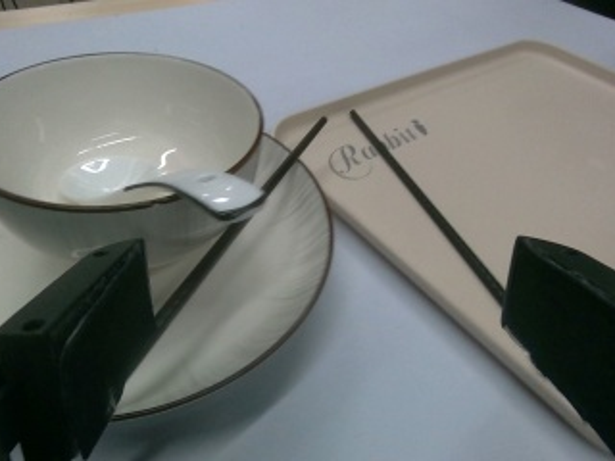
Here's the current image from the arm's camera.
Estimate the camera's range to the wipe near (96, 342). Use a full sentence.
There isn't a wipe in this view.
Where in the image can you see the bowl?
(108, 135)
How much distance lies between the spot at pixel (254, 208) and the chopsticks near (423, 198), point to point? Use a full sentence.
As the crow flies, the spot at pixel (254, 208) to the chopsticks near (423, 198) is 169 millimeters.
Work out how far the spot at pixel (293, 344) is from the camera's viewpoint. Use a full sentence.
Looking through the camera, the spot at pixel (293, 344) is about 187 millimeters away.
